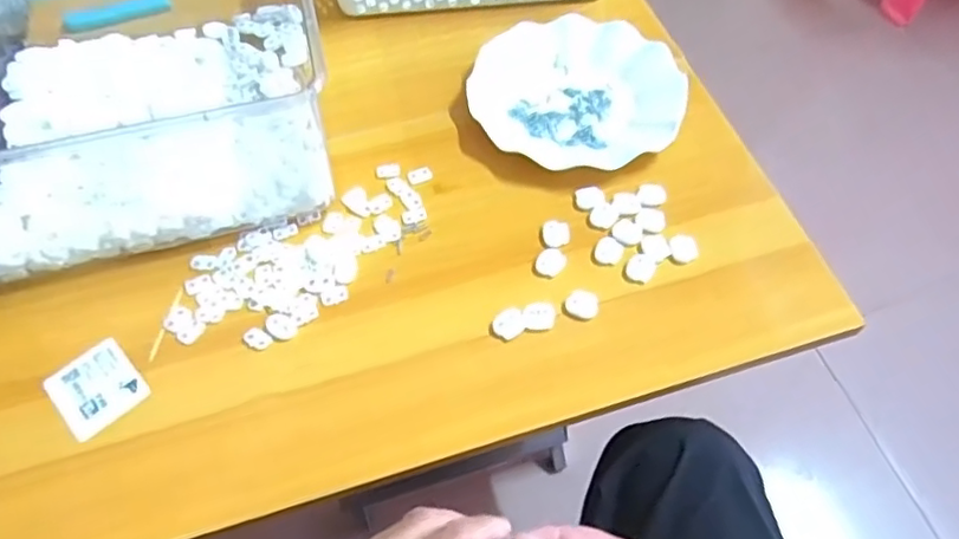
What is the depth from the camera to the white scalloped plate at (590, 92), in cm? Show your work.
Edge pixels: (465, 92), (688, 92)
Physical size across the line of sight: about 19.3 cm
Apparent size = 688 - 465 = 223 px
Focal length: about 690 px
Distance = focal length * physical size / apparent size = 690 * 19.3 / 223 = 59.7 cm
